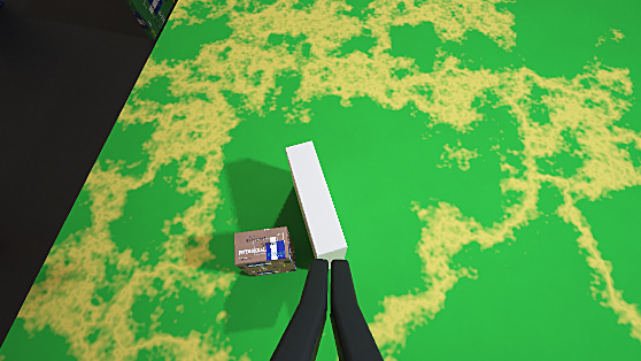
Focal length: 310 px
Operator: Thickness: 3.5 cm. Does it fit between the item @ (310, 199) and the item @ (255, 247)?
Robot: No.
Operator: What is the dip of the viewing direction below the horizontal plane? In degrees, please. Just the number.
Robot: 64
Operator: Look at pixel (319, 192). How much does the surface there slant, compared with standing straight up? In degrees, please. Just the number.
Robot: 90
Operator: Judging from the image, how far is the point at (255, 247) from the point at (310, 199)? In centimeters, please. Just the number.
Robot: 7.1
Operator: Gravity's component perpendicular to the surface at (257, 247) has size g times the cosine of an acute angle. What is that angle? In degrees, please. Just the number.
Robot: 0
